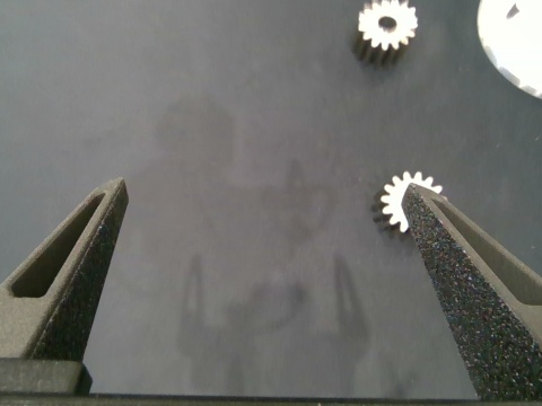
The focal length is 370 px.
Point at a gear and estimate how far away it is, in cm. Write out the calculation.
Pixel: (386, 20)
Edge pixels: (358, 32), (414, 32)
Apparent size = 414 − 358 = 56 px
Actual size ≈ 4.1 cm
Depth = focal length × actual size ÷ apparent size = 370 × 4.1 ÷ 56 = 27.1 cm
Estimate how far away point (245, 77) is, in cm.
29.5
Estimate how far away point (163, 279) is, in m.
0.267
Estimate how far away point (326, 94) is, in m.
0.288
